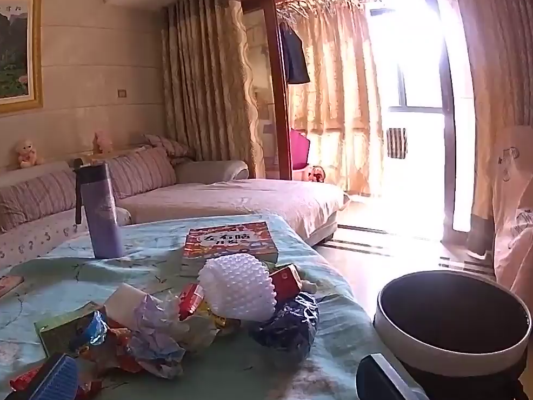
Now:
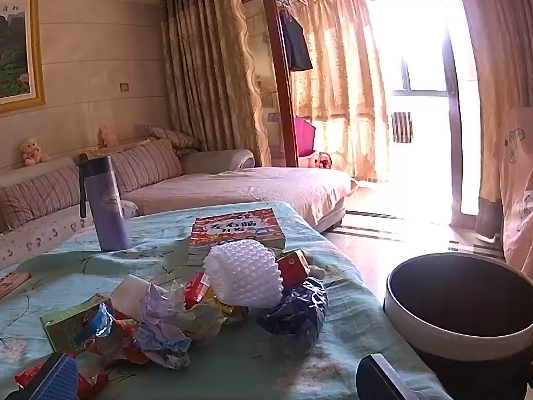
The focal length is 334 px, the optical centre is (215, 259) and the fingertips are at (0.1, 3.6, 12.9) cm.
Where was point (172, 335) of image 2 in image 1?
[166, 345]
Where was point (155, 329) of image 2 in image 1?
[149, 339]
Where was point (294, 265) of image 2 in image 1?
[287, 280]
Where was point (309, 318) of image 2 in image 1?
[301, 332]
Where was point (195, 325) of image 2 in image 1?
[189, 336]
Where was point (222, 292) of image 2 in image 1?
[216, 304]
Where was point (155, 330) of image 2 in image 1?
[150, 340]
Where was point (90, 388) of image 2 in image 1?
[84, 394]
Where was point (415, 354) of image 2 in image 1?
[404, 370]
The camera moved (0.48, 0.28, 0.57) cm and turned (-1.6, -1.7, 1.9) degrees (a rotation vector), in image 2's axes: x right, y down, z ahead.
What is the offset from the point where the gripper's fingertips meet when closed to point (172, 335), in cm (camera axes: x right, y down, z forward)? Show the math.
In image 1: (166, 345)
Lens distortion: small
Corrected for the turn = (166, 345) rotated by (1.6, 1.7, -1.9) degrees = (179, 336)
Shift in x = 179 − 172 = 7 px, too small to triangulate
Depth ≈ 27.9 cm
Right of the camera ≈ -3.7 cm
Down from the camera ≈ 6.6 cm
From the fingertips = (right, down, depth) − fingertips = (-3.7, 6.6, 27.9) − (0.1, 3.6, 12.9) = (-3.8, 3.0, 15.0) cm
Would the fingertips close on that exact spot? no
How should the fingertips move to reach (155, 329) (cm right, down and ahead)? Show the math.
In image 1: (149, 339)
Lens distortion: small
Corrected for the turn = (149, 339) rotated by (1.6, 1.7, -1.9) degrees = (162, 331)
Shift in x = 162 − 155 = 7 px, too small to triangulate
Depth ≈ 28.6 cm
Right of the camera ≈ -5.3 cm
Down from the camera ≈ 6.2 cm
From the fingertips = (right, down, depth) − fingertips = (-5.3, 6.2, 28.6) − (0.1, 3.6, 12.9) = (-5.4, 2.6, 15.7) cm
Would the fingertips close on that exact spot? no
